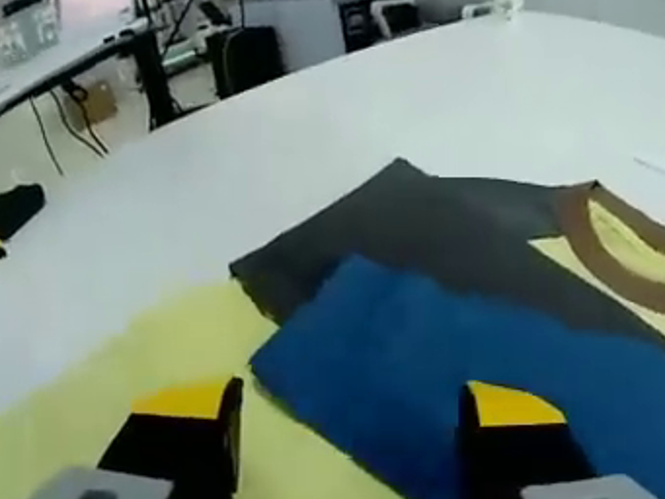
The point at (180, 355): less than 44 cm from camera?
yes

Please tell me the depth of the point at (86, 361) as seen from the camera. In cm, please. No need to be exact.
20

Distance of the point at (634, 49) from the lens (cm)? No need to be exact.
50

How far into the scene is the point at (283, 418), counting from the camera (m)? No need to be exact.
0.16

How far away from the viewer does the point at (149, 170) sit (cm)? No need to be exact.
38

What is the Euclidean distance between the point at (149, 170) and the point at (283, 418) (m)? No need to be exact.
0.31

